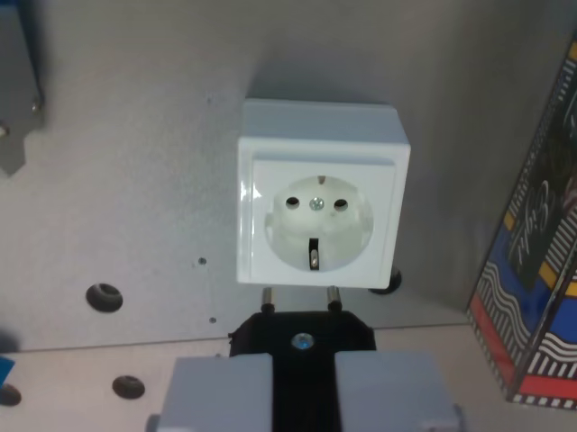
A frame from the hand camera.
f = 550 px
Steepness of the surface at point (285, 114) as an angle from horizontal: 88°
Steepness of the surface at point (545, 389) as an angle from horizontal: 2°
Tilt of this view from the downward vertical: 27°
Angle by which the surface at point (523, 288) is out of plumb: 0°
